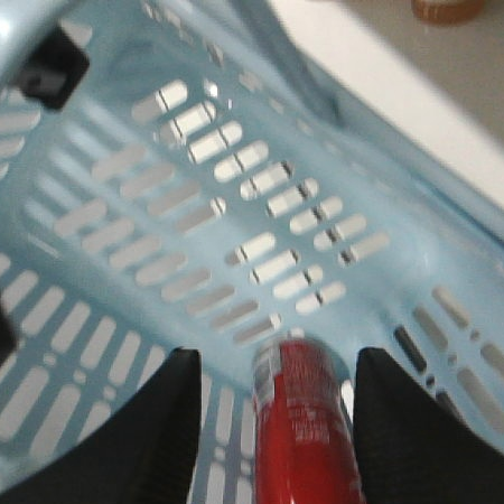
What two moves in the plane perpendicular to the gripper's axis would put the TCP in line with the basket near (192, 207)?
5.2cm left; 2.9cm down.
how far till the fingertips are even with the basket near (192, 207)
Around 22.9cm.
